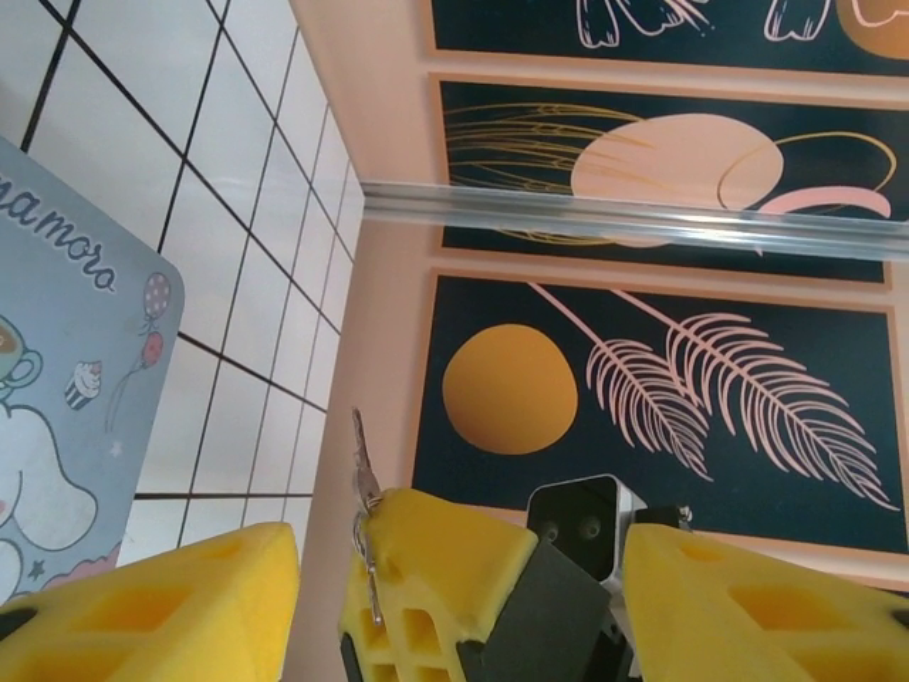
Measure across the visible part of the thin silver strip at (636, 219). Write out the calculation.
Actual span ≈ 4.7 cm
Edges: (635, 237), (637, 203)
Apparent span = sqrt((637 - 635)^2 + (237 - 203)^2) = 34 px
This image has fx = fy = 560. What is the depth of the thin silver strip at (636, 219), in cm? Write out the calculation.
Distance = focal length * actual span / apparent span = 560 * 4.7 / 34 = 77.4 cm
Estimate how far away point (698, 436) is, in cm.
72.1
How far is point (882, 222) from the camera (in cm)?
74.3
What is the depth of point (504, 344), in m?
0.77
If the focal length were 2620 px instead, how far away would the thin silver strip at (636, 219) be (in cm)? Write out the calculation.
Distance = focal length * actual span / apparent span = 2620 * 4.7 / 34 = 362.2 cm
